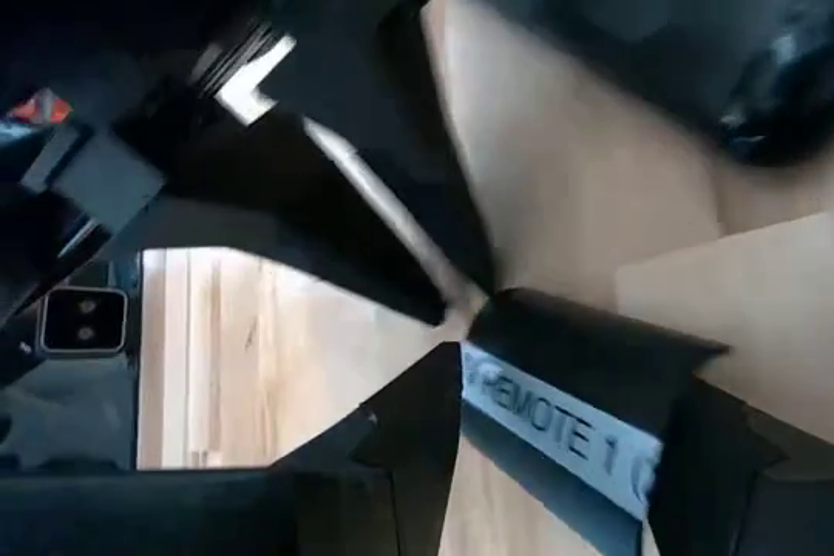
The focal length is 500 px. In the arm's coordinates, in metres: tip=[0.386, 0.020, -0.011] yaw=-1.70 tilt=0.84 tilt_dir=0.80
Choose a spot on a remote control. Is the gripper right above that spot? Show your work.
Remote control: at (579, 425)
Going straight down, the gripper lands at: (537, 362)
Error right in the picture ≈ 0.017 m
Error up in the picture ≈ -0.010 m
Picture right, in the arm's axes = (cos(yaw), sin(yaw)) = (cos(-1.70), sin(-1.70)) = (-0.129, -0.992)
Picture up, in the arm's axes = (-sin(yaw), cos(yaw)) = (0.992, -0.129)
Move = error right · picture right + error up · picture up = 0.017 · (-0.129, -0.992) + (-0.010) · (0.992, -0.129) = (-0.012, -0.016) m
Goal = tip + move = (0.386, 0.020) + (-0.012, -0.016) = (0.374, 0.004) m
Distance to move = √((-0.012)² + (-0.016)²) = 0.02000 m
Lined up (within 0.02 m)? 0.02000 ≥ 0.02, so no
